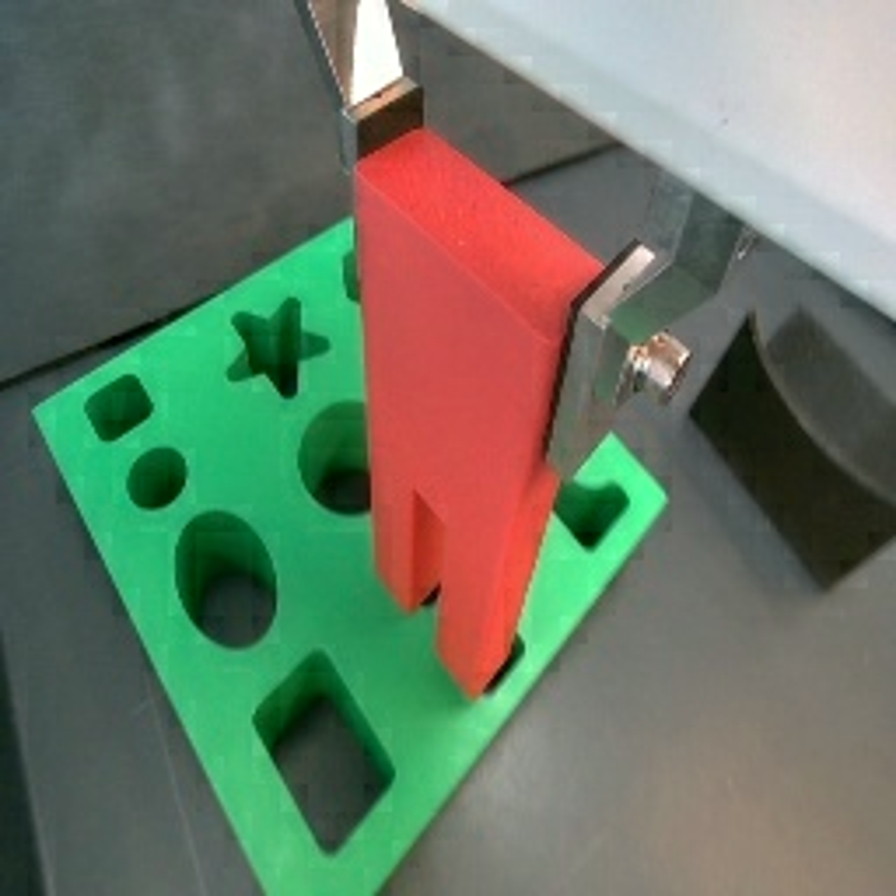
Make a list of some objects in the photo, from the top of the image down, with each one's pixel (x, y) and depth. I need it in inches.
black curved block: [799, 425], 12.5 in
green shape sorter board: [229, 439], 10.7 in

